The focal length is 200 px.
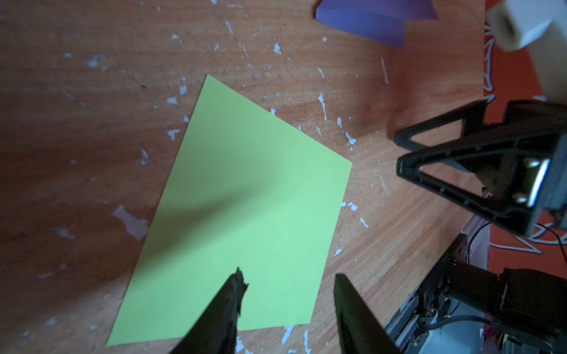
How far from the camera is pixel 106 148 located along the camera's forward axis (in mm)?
95

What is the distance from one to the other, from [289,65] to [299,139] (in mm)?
52

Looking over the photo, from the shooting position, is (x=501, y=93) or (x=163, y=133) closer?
(x=163, y=133)

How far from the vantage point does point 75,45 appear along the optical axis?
8.7 cm

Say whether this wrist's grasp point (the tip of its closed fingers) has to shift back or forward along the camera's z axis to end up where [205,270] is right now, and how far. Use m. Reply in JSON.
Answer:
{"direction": "forward", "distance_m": 0.030}

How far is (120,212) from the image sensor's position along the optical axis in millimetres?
100

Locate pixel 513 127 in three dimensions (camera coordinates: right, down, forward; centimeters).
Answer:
(14.4, -2.6, 12.5)

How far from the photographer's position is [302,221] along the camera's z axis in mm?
167

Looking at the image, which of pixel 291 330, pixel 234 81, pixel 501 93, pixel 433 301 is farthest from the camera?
pixel 501 93

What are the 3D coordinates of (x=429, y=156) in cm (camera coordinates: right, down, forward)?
(11.0, -1.1, 15.3)

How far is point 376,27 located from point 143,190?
0.246 m

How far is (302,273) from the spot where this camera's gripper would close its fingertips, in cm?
8.4

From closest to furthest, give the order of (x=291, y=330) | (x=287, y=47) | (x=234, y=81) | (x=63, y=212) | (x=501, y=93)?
(x=63, y=212), (x=234, y=81), (x=287, y=47), (x=291, y=330), (x=501, y=93)

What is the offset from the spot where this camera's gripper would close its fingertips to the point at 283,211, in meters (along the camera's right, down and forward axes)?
(-0.002, -0.021, 0.060)

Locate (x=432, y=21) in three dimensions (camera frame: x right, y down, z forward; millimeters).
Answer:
(201, -194, 272)

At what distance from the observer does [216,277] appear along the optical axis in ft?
0.425

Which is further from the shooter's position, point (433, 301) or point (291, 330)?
point (433, 301)

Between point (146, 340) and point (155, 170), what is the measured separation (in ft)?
0.291

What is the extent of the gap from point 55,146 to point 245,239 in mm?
105

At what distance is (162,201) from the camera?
110 mm

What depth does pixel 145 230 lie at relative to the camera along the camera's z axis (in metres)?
0.106

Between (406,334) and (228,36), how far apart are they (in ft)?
1.368

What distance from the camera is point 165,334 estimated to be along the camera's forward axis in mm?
115

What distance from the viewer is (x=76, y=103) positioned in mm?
88

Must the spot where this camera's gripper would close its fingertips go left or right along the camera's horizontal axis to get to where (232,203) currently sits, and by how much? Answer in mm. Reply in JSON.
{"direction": "left", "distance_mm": 36}

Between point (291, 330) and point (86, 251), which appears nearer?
point (86, 251)

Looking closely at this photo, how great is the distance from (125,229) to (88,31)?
8.8 cm
